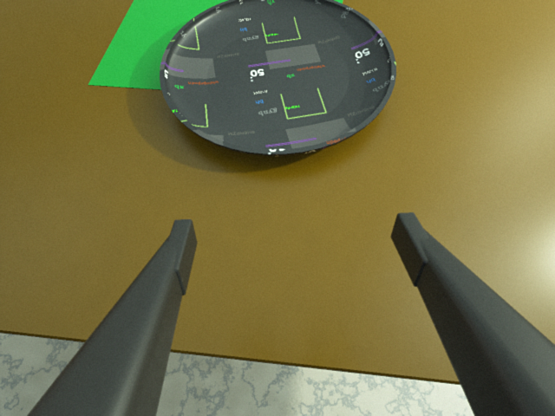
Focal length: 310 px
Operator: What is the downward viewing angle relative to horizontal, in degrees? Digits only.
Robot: 63
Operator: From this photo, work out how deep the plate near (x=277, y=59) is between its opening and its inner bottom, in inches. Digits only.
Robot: 0.8
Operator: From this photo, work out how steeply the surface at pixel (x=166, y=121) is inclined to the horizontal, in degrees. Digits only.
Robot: 0
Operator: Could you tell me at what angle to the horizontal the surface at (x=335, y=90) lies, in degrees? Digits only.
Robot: 0
